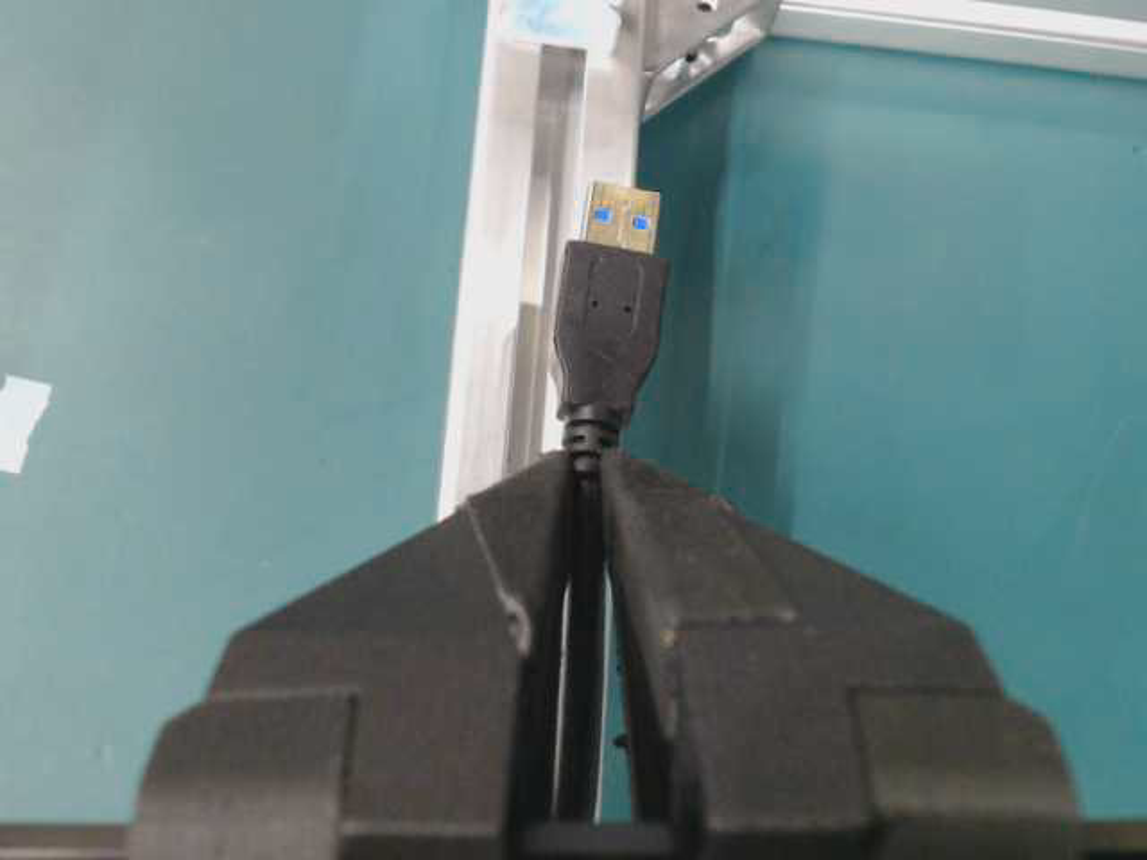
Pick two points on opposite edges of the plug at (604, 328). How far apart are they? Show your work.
Real size ≈ 1.5 cm
Opposite edges: (555, 322), (658, 335)
Size in pixels = √((658 − 555)² + (335 − 322)²) = 104 px
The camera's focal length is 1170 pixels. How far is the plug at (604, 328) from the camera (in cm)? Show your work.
Distance = focal length × real size / size in pixels = 1170 × 1.5 / 104 = 16.9 cm
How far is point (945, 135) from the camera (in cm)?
24.9
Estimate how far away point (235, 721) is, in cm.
7.2
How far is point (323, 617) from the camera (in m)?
0.084
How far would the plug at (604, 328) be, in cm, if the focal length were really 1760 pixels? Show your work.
Distance = focal length × real size / size in pixels = 1760 × 1.5 / 104 = 25.4 cm
